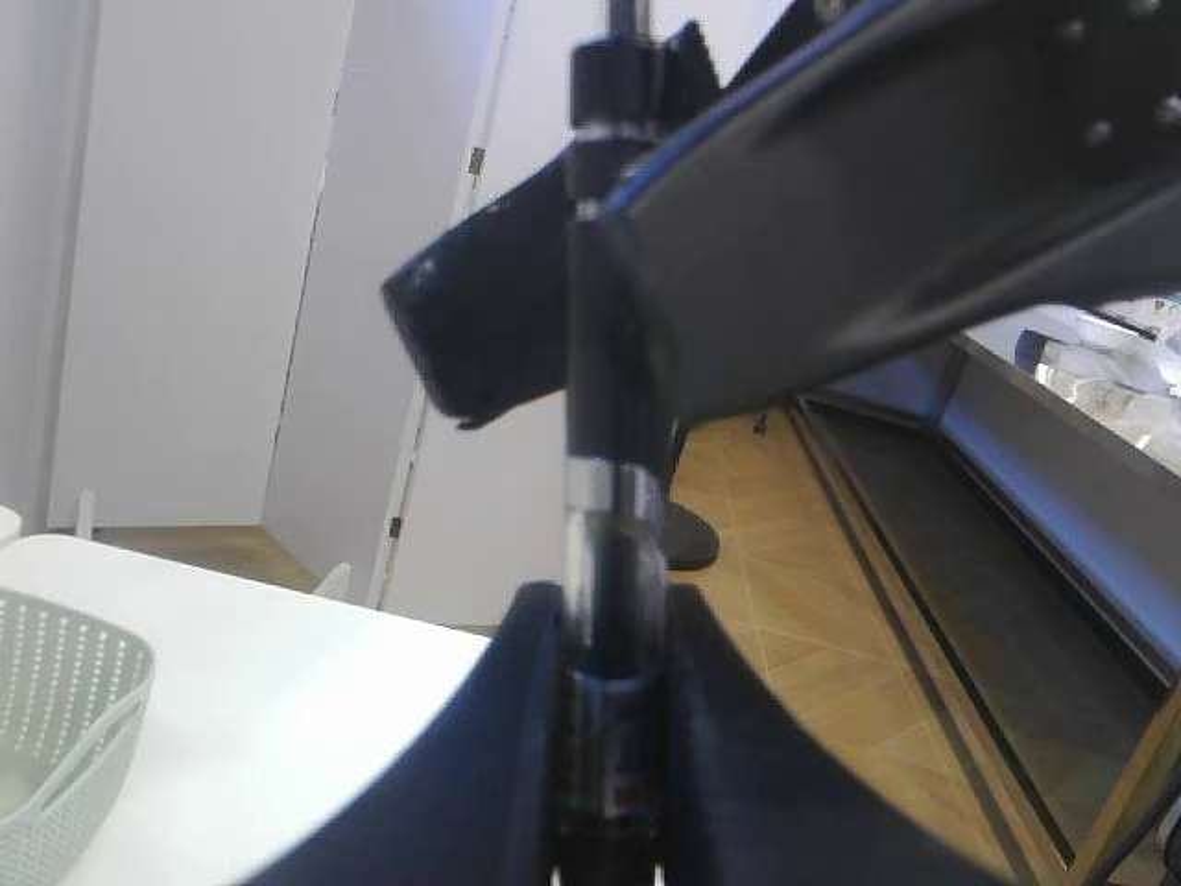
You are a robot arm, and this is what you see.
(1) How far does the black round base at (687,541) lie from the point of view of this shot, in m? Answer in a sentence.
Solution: The range from the camera to the black round base at (687,541) is 2.55m.
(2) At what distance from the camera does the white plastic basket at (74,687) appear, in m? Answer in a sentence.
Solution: Along the camera's viewing axis, the white plastic basket at (74,687) is 0.46m out.
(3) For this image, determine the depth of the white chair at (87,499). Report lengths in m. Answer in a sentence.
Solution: The depth of the white chair at (87,499) is 1.74m.
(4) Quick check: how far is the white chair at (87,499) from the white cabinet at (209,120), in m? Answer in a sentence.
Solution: The white chair at (87,499) and the white cabinet at (209,120) are 0.75m apart.
